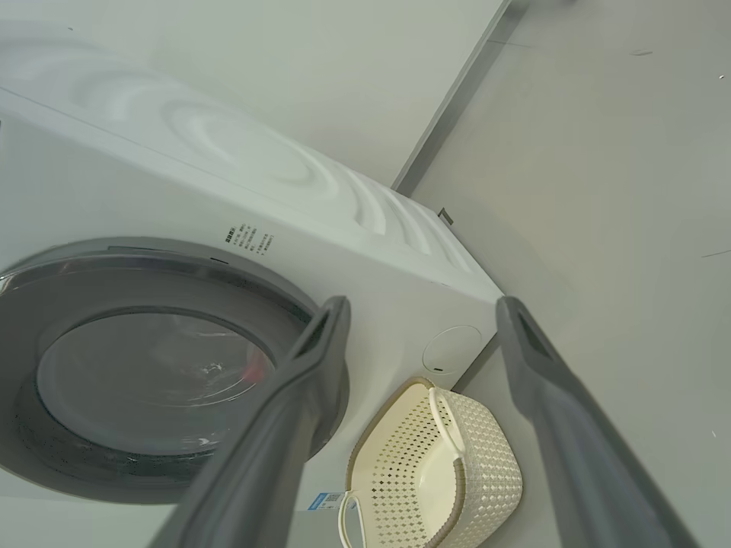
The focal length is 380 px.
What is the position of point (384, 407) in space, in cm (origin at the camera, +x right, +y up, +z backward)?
(3.2, -21.1, -59.2)

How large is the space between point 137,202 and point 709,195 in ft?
1.981

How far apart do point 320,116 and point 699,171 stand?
0.735 metres

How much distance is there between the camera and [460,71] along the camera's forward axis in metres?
0.879

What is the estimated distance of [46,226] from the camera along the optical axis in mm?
366

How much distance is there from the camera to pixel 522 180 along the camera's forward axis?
669mm

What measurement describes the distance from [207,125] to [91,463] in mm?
485

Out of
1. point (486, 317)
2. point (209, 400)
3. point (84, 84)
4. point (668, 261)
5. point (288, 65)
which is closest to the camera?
point (668, 261)

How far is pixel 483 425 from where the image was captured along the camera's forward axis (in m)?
0.495

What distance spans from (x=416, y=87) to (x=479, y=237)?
16.49 inches

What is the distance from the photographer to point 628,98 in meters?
0.518

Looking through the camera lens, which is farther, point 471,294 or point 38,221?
point 471,294

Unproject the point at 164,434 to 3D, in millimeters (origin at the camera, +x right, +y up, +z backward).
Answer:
(-293, -236, -579)

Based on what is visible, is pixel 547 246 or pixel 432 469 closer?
pixel 547 246

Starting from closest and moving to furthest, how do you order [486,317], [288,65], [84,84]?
[84,84], [486,317], [288,65]

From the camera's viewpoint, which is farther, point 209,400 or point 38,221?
point 209,400

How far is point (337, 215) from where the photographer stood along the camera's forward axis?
498 mm

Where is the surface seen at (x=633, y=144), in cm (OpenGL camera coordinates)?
(38.1, 18.4, -48.6)

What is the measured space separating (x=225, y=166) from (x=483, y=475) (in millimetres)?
468

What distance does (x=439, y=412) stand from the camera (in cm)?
45.7

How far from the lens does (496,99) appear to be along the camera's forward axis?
2.761 ft

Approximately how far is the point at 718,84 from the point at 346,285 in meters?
0.526

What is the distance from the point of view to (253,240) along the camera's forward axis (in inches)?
16.12
